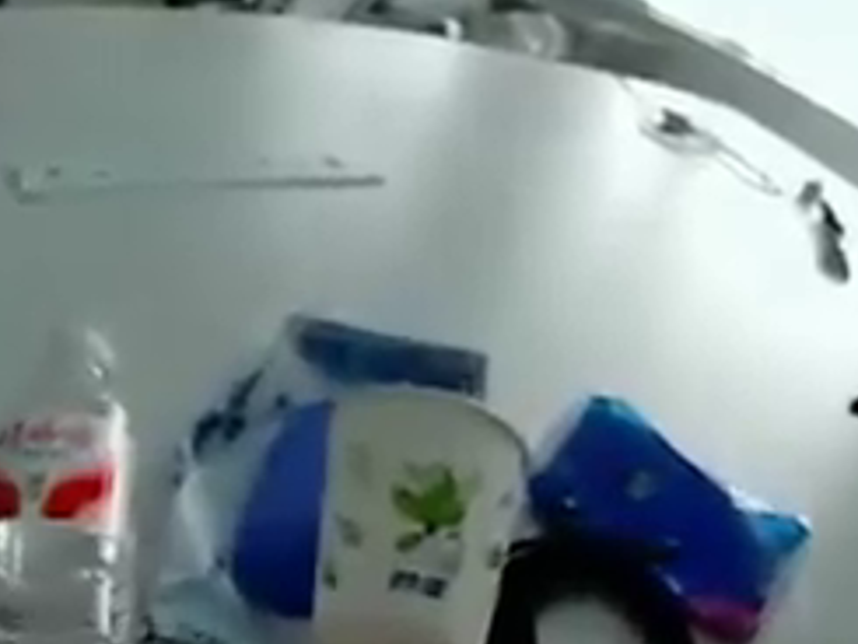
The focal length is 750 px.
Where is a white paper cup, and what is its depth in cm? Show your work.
Position in the image: (429, 470)
Edge pixels: (323, 533), (505, 548)
Size in the image = √((505 - 323)² + (548 - 533)²) = 183 px
Actual size ≈ 5.6 cm
Distance from the camera = focal length · actual size / size in the image = 750 · 5.6 / 183 = 23.0 cm
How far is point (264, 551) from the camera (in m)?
0.27
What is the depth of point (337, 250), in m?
0.48
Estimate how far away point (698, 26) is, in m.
2.30
